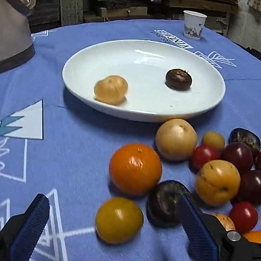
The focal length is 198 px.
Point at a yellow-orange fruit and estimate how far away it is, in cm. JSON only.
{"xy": [119, 220], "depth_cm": 13.8}
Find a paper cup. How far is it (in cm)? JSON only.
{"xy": [194, 24], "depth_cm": 47.0}
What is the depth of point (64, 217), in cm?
16.9
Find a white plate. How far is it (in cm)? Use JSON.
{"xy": [145, 54], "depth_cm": 37.3}
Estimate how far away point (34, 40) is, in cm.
51.0
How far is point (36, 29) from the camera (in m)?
1.163
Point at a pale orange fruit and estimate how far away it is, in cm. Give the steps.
Location: (111, 90)
Edges: (94, 86), (127, 93)
Apparent span = sqrt((127 - 94)^2 + (93 - 86)^2) = 34 px
Real span: about 4.4 cm
Distance = focal length * real span / apparent span = 198 * 4.4 / 34 = 25.6 cm
